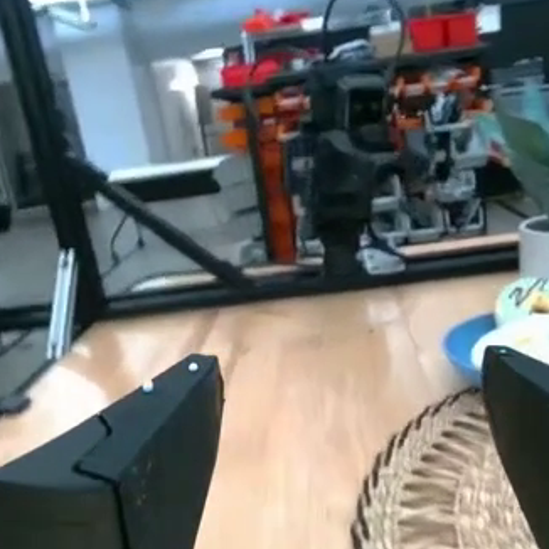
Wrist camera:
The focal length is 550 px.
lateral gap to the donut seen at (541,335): 173 mm right.
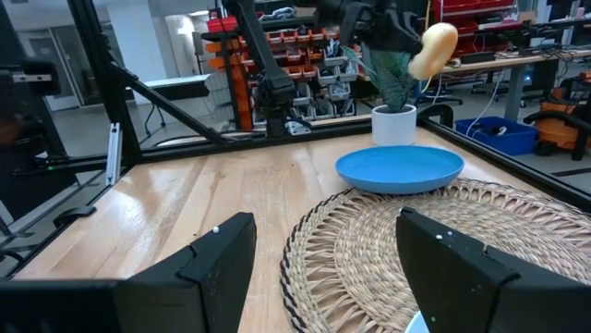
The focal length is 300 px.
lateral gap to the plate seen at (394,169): 156 mm right.
